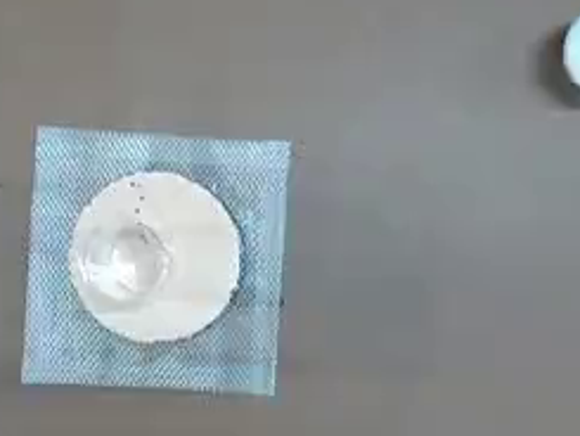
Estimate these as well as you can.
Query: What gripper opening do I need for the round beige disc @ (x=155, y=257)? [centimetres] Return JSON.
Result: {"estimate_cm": 8.2}
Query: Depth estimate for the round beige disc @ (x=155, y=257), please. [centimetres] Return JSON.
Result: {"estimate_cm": 44.3}
